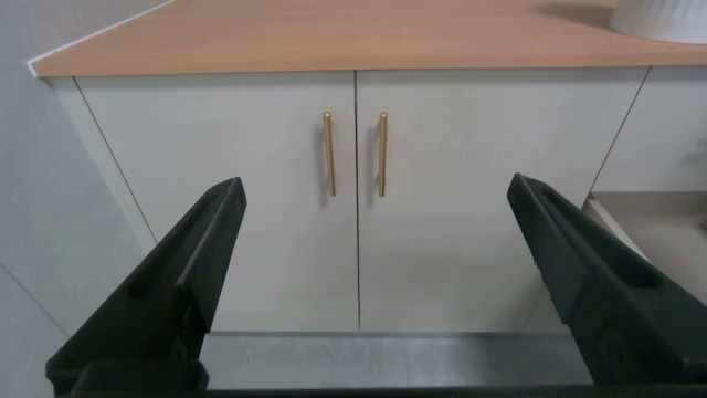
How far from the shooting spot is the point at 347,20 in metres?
0.66

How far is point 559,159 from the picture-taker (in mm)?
569

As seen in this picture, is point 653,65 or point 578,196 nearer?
point 653,65

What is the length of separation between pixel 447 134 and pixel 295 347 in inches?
29.40

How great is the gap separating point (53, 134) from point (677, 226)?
1072 mm

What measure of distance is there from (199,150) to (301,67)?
22.2 cm

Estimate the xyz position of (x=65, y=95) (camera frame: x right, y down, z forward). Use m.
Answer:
(-0.419, -0.160, 0.519)

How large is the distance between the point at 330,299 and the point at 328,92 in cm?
49.5

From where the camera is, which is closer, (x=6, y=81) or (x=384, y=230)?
(x=6, y=81)

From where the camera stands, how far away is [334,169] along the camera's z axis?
557 mm

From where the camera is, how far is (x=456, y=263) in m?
0.74

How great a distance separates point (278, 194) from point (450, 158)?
0.29 m

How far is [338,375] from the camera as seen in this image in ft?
3.10

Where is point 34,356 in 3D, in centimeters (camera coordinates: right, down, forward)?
(-43.7, 20.9, 48.9)

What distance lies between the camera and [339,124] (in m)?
0.54

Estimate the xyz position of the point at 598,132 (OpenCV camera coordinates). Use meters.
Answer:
(0.373, -0.110, 0.535)

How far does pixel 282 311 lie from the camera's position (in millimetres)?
860

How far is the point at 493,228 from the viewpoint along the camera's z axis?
66.8 cm

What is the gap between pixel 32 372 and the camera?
1.594 ft

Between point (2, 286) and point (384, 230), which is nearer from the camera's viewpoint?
point (2, 286)

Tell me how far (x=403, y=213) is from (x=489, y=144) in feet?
0.62
